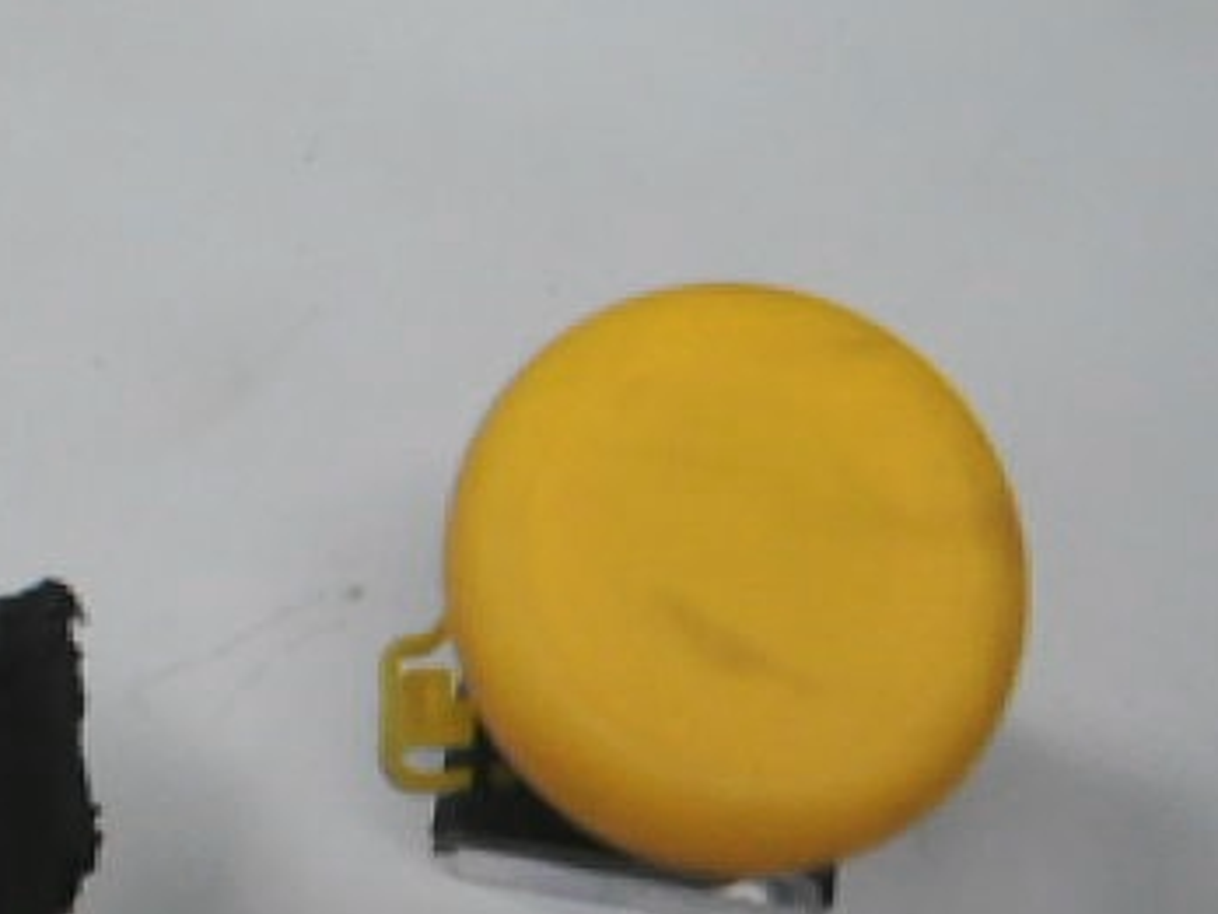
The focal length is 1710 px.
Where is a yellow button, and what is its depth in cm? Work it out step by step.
Position in the image: (740, 541)
Edges: (738, 288), (738, 873)
Size in the image = 873 - 288 = 585 px
True size ≈ 3.7 cm
Depth = focal length · true size / size in the image = 1710 · 3.7 / 585 = 10.8 cm
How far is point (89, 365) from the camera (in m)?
0.185
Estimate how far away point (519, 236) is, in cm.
19.7
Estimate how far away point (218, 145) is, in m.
0.198
